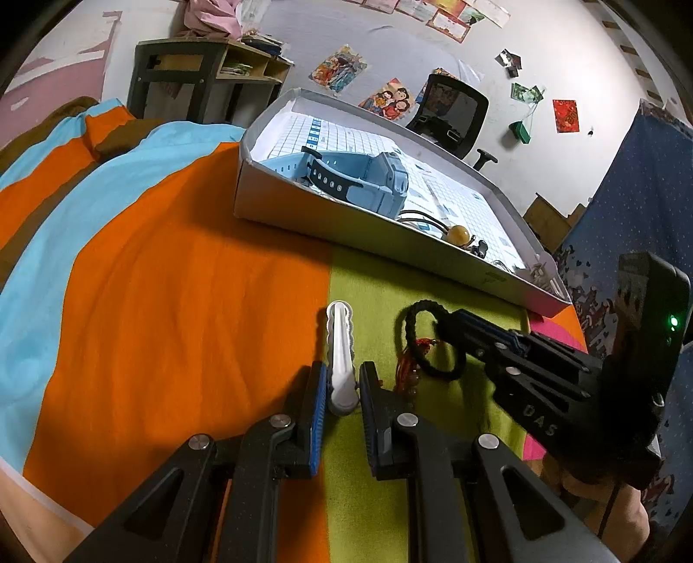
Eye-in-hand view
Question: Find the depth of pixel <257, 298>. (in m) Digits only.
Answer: 0.131

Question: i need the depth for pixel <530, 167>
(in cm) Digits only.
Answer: 170.4

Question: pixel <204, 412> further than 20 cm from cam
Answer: No.

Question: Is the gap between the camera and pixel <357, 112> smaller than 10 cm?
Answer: No.

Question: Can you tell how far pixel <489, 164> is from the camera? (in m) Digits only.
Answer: 1.766

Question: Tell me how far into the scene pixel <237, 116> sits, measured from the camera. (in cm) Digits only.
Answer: 154.6

